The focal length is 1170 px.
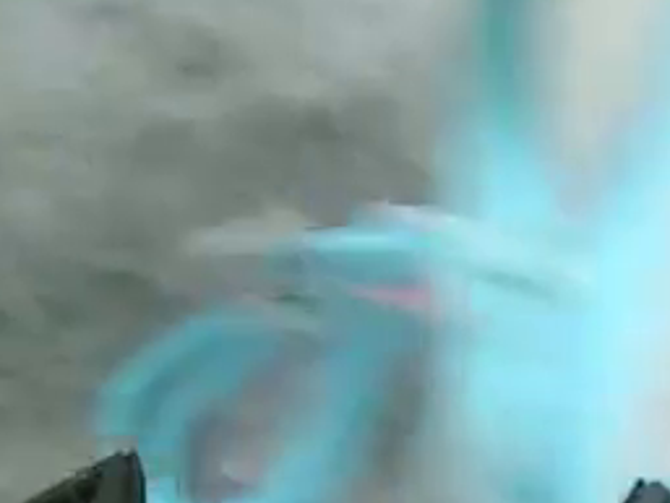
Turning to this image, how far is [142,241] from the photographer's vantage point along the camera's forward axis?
0.861 feet

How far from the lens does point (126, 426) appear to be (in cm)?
24.8

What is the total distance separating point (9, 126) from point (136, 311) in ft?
0.164

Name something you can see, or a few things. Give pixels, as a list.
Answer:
- looped cord (251,405)

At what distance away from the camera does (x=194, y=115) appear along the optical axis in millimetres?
276

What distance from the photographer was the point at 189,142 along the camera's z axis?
274 millimetres

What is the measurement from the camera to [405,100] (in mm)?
299

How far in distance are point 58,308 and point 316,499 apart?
0.234ft

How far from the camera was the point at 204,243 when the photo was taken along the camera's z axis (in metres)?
0.268

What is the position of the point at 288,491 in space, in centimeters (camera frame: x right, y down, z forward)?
(-1.0, 5.3, 25.8)

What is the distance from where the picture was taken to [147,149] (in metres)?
0.269

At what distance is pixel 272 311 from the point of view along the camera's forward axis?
26.9cm

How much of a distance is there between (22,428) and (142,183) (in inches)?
2.46

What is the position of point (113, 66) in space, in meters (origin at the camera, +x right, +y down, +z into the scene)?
(-0.051, -0.043, 0.271)
